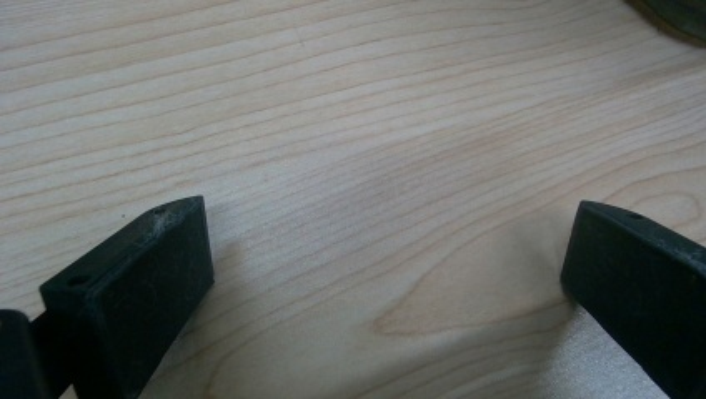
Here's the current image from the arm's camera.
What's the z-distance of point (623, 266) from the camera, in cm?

Maybe 6.9 cm.

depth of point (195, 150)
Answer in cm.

11.3 cm or so.

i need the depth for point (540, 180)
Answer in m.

0.109 m or so.

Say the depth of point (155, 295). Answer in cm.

Approximately 6.6 cm.

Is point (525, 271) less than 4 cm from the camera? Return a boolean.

False

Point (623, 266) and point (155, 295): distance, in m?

The distance is about 0.088 m.

